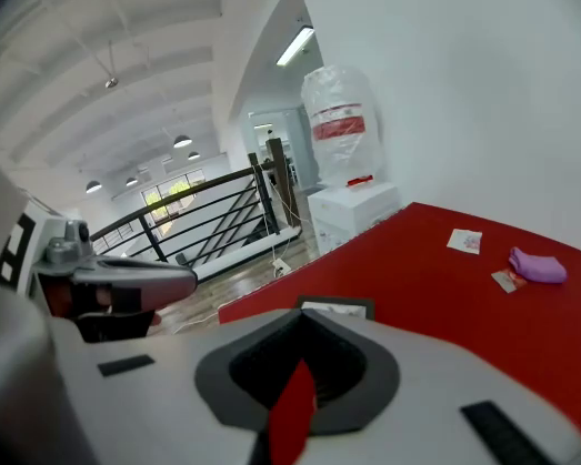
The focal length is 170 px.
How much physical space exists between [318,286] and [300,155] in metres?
5.100

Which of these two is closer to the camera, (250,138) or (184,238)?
(184,238)

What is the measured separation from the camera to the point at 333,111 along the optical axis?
474mm

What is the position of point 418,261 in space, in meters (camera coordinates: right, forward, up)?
(0.304, 0.337, -0.071)

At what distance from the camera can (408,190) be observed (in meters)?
0.605

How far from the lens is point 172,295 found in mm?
120

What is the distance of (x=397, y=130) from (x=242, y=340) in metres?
0.787

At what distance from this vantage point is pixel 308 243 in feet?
6.893

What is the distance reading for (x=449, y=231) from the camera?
1.236 feet

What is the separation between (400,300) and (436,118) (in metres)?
0.596

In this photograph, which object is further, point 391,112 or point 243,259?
point 243,259

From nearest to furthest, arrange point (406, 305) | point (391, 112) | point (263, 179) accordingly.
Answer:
point (406, 305), point (391, 112), point (263, 179)

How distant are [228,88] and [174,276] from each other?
3399 mm

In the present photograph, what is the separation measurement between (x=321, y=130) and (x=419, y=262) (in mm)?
520

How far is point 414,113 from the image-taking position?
1.432ft

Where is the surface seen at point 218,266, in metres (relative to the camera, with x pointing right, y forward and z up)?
(-0.919, 2.038, -0.440)

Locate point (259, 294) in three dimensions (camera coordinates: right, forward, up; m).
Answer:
(-0.076, 0.394, -0.152)

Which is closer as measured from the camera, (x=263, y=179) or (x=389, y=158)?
(x=389, y=158)

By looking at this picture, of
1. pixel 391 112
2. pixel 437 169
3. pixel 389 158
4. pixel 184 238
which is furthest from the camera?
pixel 184 238

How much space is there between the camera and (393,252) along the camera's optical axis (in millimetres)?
392

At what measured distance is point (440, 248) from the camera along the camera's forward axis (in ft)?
1.120

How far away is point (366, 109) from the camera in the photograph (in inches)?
18.20

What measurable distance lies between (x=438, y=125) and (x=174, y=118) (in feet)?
19.571
